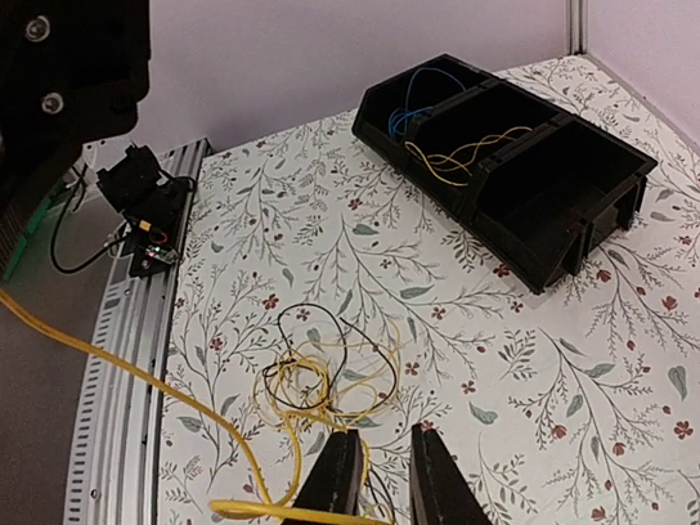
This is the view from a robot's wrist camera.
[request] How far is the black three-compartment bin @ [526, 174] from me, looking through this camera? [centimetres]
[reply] 45.4 centimeters
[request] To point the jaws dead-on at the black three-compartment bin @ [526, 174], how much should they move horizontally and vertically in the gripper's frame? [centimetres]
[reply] Right by 16.3 centimeters and down by 5.9 centimeters
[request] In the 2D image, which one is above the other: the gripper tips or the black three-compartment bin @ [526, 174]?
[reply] The black three-compartment bin @ [526, 174]
